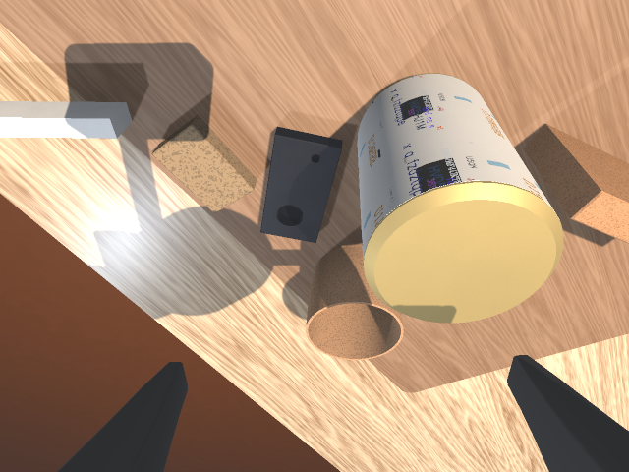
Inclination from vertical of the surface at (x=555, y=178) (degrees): 0°
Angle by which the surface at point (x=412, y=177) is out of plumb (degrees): 0°
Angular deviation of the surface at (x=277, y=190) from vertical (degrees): 90°
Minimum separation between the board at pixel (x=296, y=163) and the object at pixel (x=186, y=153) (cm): 0.8 centimetres
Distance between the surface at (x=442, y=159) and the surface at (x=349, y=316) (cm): 20.1 centimetres
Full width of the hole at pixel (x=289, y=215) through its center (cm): 1.8 centimetres
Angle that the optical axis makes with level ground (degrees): 49°
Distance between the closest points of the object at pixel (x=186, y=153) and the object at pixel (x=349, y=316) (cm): 7.7 centimetres
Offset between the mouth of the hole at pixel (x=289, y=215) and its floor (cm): 0.9 centimetres
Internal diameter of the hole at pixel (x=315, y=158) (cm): 0.6 centimetres
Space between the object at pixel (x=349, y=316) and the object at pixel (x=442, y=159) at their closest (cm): 5.4 centimetres
